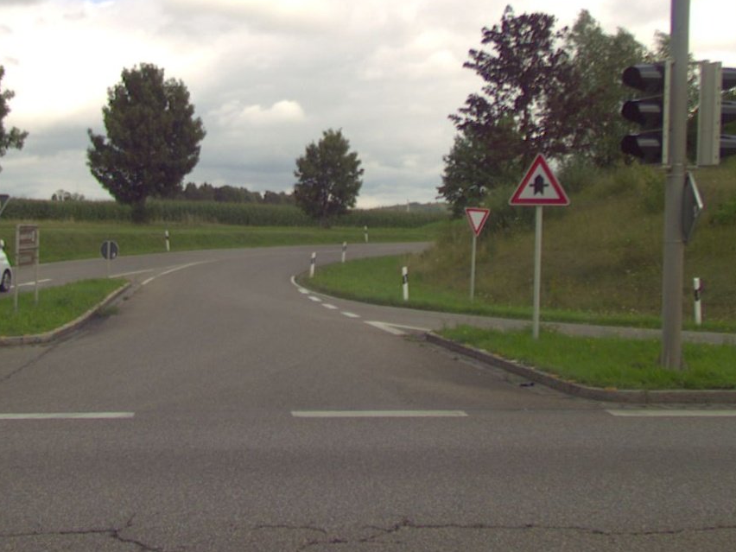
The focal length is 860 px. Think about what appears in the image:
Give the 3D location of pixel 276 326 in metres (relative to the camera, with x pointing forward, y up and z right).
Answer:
(16.69, -0.96, -1.77)

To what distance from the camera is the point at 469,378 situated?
1052 centimetres

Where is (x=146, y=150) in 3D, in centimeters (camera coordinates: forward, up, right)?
(5472, 795, -1447)

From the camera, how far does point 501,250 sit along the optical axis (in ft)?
102

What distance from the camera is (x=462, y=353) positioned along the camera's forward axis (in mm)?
13188

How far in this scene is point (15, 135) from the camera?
43838 millimetres

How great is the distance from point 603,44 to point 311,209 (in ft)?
100

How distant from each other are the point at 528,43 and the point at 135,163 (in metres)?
28.8

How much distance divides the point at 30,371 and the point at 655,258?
19.9m

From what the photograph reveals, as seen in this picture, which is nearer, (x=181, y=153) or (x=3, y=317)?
(x=3, y=317)

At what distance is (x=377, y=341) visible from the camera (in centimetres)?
1459

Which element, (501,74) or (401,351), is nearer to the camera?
(401,351)

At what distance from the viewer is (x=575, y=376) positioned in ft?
32.5

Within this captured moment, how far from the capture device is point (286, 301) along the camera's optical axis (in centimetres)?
2478

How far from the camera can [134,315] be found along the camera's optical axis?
18.0 metres

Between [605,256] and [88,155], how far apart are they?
131ft

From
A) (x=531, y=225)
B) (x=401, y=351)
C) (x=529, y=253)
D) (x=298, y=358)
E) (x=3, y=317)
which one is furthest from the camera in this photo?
(x=531, y=225)

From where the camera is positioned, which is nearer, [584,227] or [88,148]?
[584,227]

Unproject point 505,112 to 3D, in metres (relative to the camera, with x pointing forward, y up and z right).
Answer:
(36.27, 6.47, 5.46)

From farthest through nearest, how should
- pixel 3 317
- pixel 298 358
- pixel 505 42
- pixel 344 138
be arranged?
pixel 344 138
pixel 505 42
pixel 3 317
pixel 298 358

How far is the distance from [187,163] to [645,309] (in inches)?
1503

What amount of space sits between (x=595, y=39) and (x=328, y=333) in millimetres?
33557

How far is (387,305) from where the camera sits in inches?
991
